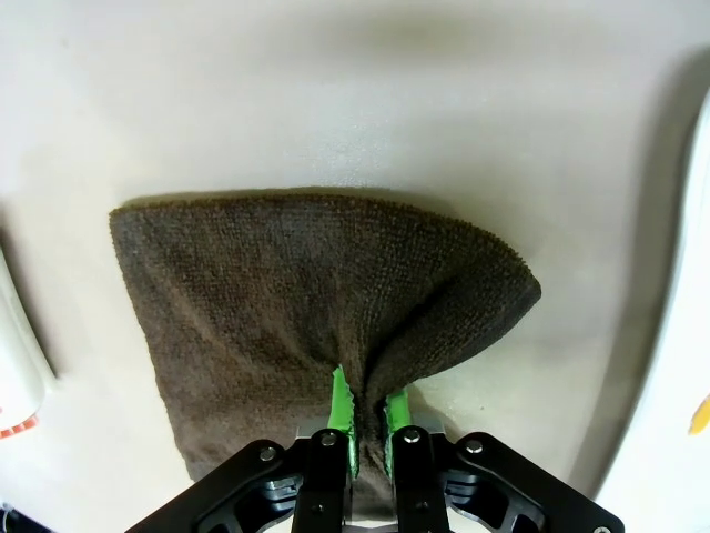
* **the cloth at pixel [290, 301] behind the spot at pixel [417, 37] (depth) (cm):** 3.1
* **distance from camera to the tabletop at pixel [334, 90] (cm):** 11.6
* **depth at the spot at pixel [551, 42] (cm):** 10.0
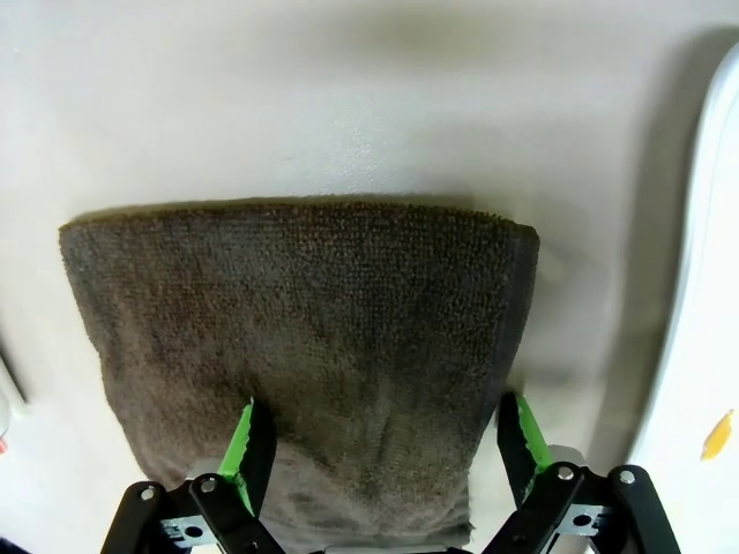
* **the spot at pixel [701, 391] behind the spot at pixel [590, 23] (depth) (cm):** 4.2
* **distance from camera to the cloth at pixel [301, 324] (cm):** 12.7
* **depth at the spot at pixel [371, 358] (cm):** 12.8
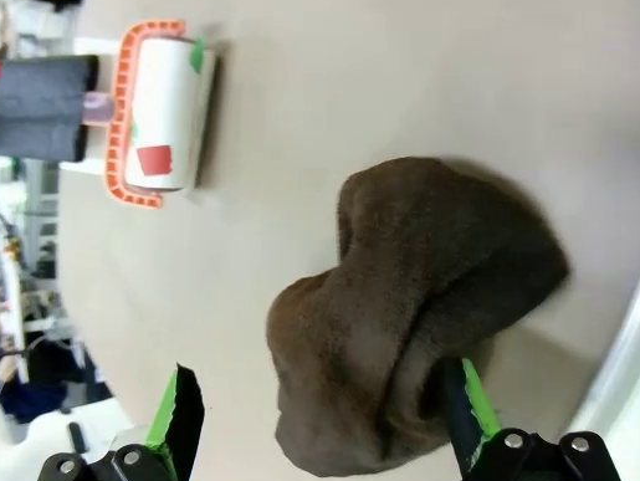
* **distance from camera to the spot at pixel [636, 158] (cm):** 13.5
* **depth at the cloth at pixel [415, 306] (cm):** 14.8
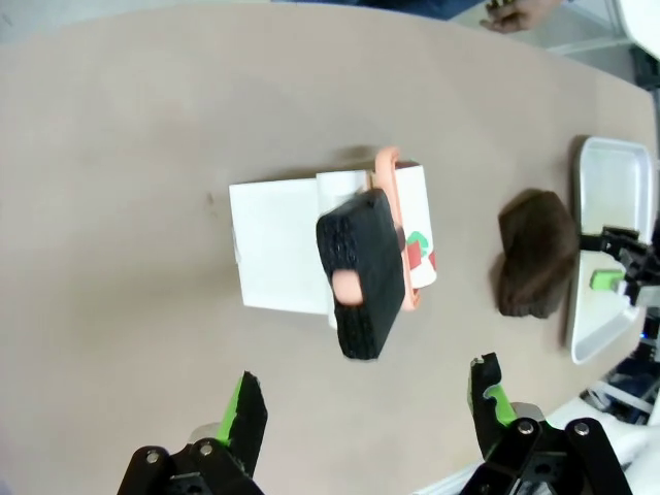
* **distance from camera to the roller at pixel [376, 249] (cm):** 20.4
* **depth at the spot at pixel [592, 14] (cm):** 142.5
